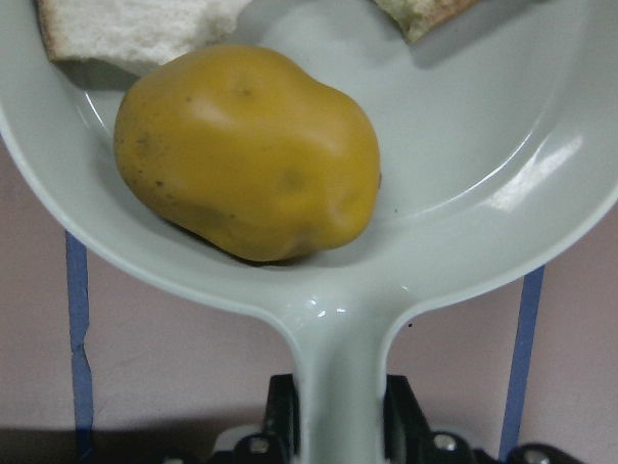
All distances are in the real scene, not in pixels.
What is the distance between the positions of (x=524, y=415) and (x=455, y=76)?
0.193 m

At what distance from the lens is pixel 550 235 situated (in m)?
0.151

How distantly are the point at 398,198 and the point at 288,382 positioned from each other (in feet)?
0.273

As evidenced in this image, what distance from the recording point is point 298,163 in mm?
138

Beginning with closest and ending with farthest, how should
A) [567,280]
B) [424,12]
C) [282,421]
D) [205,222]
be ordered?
[282,421] → [205,222] → [424,12] → [567,280]

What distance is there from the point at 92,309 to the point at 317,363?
0.510 ft

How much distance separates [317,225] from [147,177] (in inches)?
2.11

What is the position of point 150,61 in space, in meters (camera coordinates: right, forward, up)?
(-0.056, 0.167, 0.060)

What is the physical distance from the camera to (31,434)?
0.257 m

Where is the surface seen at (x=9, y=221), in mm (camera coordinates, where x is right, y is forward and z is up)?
(-150, 236, 5)

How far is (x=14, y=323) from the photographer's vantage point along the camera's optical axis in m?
0.245

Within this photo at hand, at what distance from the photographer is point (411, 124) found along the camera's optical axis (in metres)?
0.190

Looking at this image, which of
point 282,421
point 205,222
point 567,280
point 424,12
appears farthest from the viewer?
point 567,280

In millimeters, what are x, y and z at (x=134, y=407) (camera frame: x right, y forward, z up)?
(-95, 257, -95)

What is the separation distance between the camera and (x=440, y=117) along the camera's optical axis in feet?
0.620

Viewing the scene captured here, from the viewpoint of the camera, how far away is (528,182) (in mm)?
174

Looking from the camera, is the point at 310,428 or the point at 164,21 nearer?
the point at 310,428

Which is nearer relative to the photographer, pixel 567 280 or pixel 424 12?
pixel 424 12

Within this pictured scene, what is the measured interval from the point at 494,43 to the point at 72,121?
159 mm

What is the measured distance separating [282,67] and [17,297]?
0.631 feet

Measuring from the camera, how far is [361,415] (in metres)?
0.134

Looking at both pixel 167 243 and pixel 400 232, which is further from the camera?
pixel 400 232

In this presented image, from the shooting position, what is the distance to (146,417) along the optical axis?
0.258 metres
